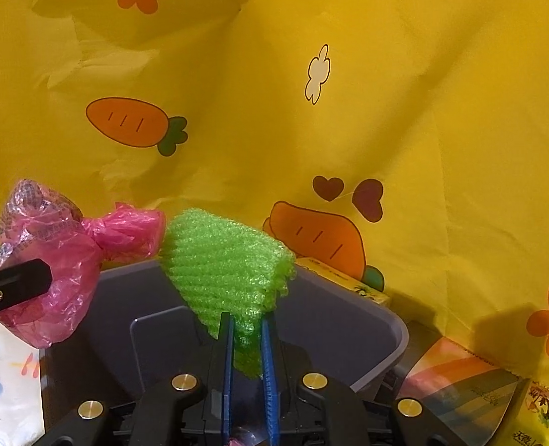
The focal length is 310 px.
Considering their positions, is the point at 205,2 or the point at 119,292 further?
the point at 205,2

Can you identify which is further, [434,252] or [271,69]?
[271,69]

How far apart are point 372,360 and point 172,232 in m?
0.18

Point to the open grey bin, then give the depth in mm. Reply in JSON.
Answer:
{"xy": [378, 335], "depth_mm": 211}

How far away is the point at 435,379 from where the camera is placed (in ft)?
0.74

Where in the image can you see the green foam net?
(230, 267)

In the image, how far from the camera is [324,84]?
30.7cm

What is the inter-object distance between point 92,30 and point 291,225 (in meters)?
0.42

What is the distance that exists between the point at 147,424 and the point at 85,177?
465mm

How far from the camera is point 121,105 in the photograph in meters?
0.41

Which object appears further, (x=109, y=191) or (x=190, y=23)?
(x=109, y=191)

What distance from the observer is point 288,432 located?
2.41 inches

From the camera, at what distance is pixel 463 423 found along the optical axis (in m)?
0.18

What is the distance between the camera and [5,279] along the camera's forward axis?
95 mm

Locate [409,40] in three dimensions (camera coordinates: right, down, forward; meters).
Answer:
(0.126, -0.168, 0.225)

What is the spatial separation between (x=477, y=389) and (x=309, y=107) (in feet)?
1.12

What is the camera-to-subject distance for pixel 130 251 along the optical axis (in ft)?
0.54

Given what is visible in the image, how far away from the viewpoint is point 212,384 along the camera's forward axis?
7.5 centimetres

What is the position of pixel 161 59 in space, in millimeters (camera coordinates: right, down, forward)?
(-165, -254, 399)
